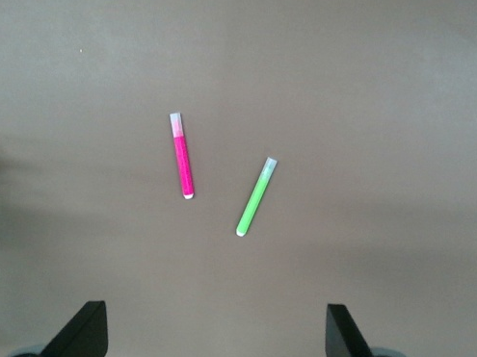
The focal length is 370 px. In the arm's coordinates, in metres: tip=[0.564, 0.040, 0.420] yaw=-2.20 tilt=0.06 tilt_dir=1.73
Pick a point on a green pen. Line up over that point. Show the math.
Green pen: at (265, 176)
Where the gripper would land: (246, 173)
Offset right in the image ≈ 0.029 m
Offset up in the image ≈ -0.004 m
Image right, in the arm's axes = (cos(yaw), sin(yaw)) = (cos(-2.20), sin(-2.20)) = (-0.589, -0.808)
Image up, in the arm's axes = (-sin(yaw), cos(yaw)) = (0.808, -0.589)
Move = offset right × image right + offset up × image up = 0.029 × (-0.589, -0.808) + (-0.004) × (0.808, -0.589) = (-0.020, -0.021) m
Target = tip + move = (0.564, 0.040) + (-0.020, -0.021) = (0.544, 0.019) m
Distance to move = √((-0.020)² + (-0.021)²) = 0.029 m
Lined up to begin with (within 0.02 m)? 0.029 ≥ 0.02, so no
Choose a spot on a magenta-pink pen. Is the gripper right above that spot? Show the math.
Magenta-pink pen: at (175, 117)
Where the gripper would land: (246, 173)
Offset right in the image ≈ -0.107 m
Offset up in the image ≈ 0.087 m
Image right, in the arm's axes = (cos(yaw), sin(yaw)) = (cos(-2.20), sin(-2.20)) = (-0.589, -0.808)
Image up, in the arm's axes = (-sin(yaw), cos(yaw)) = (0.808, -0.589)
Move = offset right × image right + offset up × image up = -0.107 × (-0.589, -0.808) + 0.087 × (0.808, -0.589) = (0.133, 0.035) m
Target = tip + move = (0.564, 0.040) + (0.133, 0.035) = (0.697, 0.075) m
Distance to move = √(0.133² + 0.035²) = 0.138 m
Lined up (within 0.02 m)? 0.138 ≥ 0.02, so no
